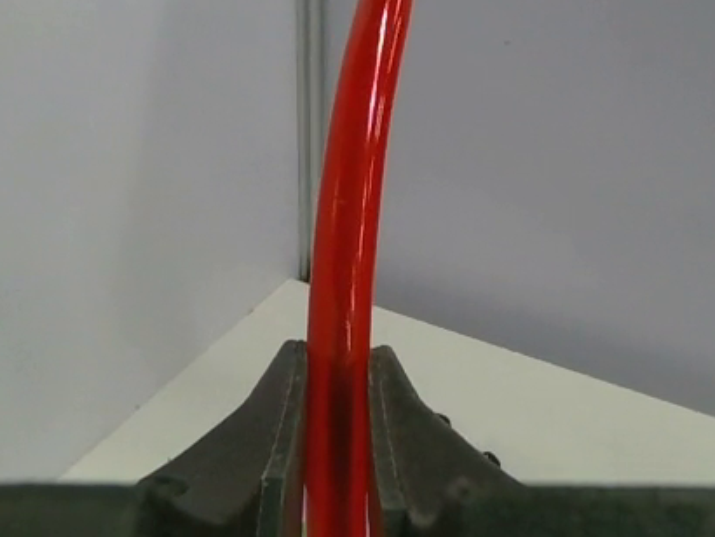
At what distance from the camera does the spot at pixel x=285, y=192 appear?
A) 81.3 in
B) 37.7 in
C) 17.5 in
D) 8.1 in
B
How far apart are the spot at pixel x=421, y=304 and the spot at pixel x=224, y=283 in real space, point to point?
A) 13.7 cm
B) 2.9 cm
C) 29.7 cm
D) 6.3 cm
C
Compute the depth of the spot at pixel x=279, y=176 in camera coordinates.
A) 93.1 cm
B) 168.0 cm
A
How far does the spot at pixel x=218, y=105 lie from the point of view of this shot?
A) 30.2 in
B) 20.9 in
A
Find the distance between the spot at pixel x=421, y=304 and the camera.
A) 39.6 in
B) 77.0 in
A
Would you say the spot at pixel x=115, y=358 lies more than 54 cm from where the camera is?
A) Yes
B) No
A
